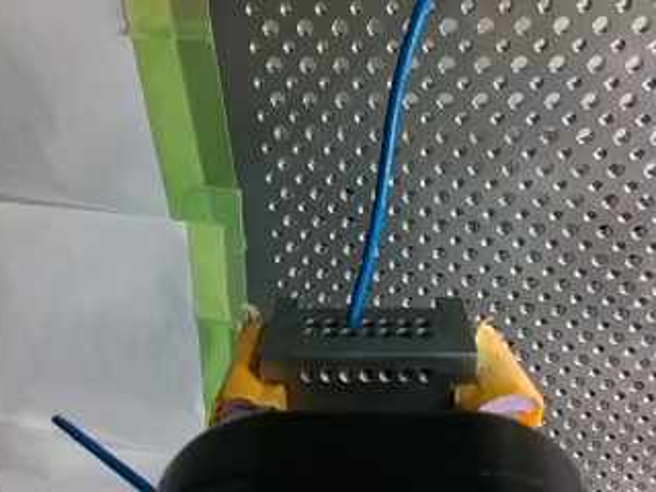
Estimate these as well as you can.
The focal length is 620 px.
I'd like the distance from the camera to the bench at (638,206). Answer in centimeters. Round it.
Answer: 37 cm
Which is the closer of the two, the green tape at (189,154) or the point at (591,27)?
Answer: the point at (591,27)
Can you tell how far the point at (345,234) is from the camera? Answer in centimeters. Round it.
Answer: 41 cm
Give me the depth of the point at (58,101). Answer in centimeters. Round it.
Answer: 41 cm
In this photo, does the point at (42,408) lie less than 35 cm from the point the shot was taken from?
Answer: no
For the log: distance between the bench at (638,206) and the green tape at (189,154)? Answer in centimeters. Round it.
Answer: 28 cm
